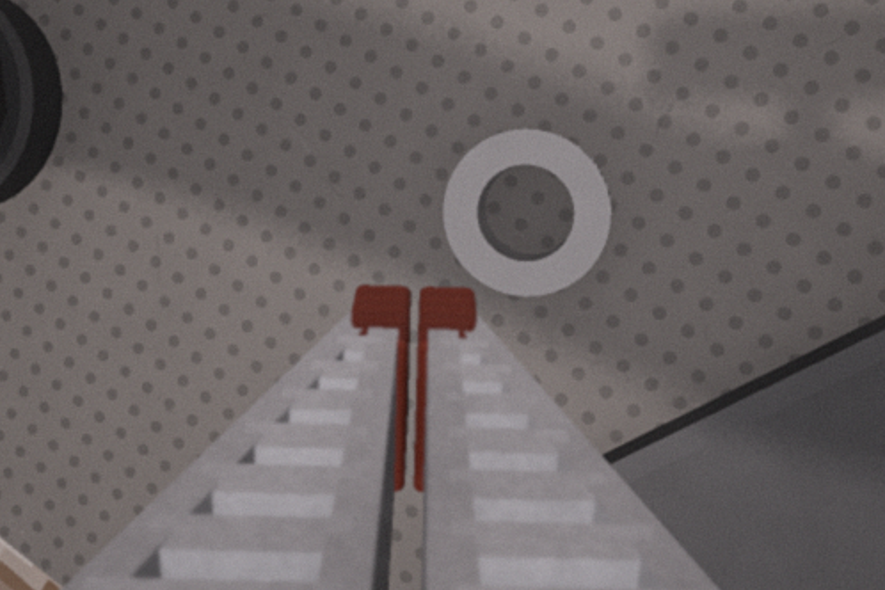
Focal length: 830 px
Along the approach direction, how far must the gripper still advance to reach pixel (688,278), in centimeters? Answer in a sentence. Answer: The forward offset of pixel (688,278) from the gripper's fingertips along the gripper's pointing direction is 16.4 cm.
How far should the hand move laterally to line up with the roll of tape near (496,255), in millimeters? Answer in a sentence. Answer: The lateral offset of the roll of tape near (496,255) from the gripper fingertips is 23 mm right.
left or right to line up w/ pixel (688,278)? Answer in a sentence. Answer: In this image, pixel (688,278) sits on the gripper's right.
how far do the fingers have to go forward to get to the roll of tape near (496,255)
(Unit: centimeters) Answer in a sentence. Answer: Counting only the direction the gripper points, the roll of tape near (496,255) is ahead of the jaw tips by 16.1 cm.
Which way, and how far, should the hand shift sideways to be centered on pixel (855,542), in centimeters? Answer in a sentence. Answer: The TCP must translate sideways to align with pixel (855,542), by 14.0 cm right.
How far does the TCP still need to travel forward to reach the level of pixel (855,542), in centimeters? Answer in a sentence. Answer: The forward offset of pixel (855,542) from the gripper's fingertips along the gripper's pointing direction is 12.7 cm.
